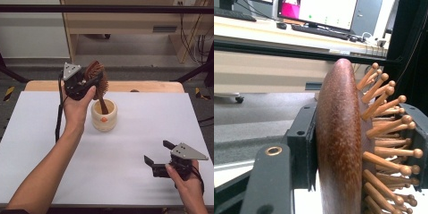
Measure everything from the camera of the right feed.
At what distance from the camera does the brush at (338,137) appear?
Estimated at 2.8 inches.
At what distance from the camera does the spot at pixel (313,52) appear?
Estimated at 40.0 inches.
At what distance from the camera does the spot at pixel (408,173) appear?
Estimated at 3.0 inches.
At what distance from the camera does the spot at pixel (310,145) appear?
Estimated at 3.2 inches.
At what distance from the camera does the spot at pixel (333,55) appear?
Estimated at 41.6 inches.
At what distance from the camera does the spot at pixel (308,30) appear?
Estimated at 54.7 inches.
